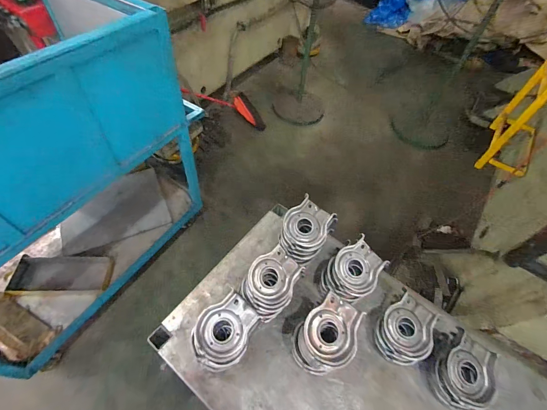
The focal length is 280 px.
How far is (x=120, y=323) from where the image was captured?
1365 millimetres

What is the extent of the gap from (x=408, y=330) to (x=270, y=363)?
321 mm

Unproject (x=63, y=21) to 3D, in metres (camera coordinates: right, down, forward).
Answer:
(-0.796, -0.696, 1.018)

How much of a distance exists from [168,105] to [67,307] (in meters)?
0.964

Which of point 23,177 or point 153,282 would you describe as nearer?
point 23,177

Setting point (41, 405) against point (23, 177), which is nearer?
point (23, 177)

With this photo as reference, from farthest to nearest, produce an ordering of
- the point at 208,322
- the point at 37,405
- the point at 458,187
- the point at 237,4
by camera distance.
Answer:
the point at 237,4
the point at 458,187
the point at 37,405
the point at 208,322

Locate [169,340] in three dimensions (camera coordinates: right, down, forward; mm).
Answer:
(-235, 305, 650)

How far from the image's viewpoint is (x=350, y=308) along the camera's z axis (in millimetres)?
594

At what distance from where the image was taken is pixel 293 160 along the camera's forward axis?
205.3cm

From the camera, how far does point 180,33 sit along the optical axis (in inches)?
60.88

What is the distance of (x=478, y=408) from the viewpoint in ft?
1.939

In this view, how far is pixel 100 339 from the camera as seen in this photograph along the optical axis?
1.306 m

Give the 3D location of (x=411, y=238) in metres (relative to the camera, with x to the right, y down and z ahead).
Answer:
(0.817, 0.196, 1.716)

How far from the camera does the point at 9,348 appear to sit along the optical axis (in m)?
1.058

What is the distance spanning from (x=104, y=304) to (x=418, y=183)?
1.830 metres

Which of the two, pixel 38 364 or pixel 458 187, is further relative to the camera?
pixel 458 187

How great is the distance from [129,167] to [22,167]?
31.3 centimetres

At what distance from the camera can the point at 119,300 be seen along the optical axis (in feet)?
4.471

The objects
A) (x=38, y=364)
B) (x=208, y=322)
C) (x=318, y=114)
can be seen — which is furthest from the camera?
(x=318, y=114)

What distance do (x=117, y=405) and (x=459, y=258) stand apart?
1692 millimetres

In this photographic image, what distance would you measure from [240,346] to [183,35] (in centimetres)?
168.0

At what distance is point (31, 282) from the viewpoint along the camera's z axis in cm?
123.3
